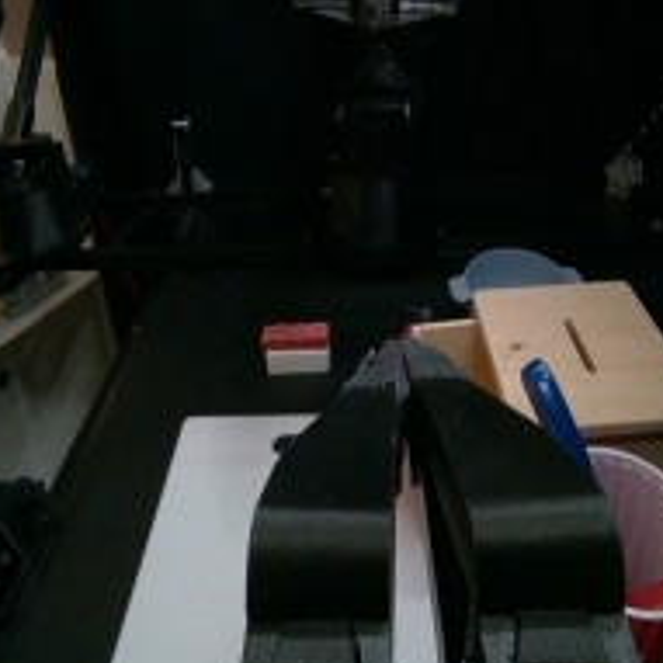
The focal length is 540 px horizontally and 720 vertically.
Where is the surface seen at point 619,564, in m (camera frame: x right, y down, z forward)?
(0.037, 0.023, 0.069)

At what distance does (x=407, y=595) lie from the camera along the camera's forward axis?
42.0 centimetres

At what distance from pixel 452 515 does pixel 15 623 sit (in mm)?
441

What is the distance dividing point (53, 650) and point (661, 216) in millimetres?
851

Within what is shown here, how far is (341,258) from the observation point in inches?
27.92

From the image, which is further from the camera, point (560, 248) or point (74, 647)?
point (560, 248)

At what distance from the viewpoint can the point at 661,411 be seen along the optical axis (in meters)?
0.36

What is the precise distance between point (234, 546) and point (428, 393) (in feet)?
1.25

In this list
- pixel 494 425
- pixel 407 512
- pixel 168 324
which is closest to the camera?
pixel 494 425

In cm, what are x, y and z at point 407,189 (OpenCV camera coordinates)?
(10.3, -14.4, 72.5)

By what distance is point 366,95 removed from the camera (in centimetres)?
64.9

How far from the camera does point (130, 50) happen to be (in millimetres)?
841

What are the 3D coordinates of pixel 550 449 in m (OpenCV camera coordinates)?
(0.034, 0.014, 0.084)

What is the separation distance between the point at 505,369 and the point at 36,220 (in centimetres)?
61.9

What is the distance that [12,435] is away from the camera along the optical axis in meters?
0.94

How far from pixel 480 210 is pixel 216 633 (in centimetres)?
60.8

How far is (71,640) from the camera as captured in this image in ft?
1.34

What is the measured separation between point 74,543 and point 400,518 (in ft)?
0.90

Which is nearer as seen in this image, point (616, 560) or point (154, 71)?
point (616, 560)

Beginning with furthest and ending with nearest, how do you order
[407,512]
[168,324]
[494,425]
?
[168,324] → [407,512] → [494,425]

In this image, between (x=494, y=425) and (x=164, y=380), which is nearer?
(x=494, y=425)

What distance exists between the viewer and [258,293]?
70.0 cm

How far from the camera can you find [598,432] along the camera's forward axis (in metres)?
0.36
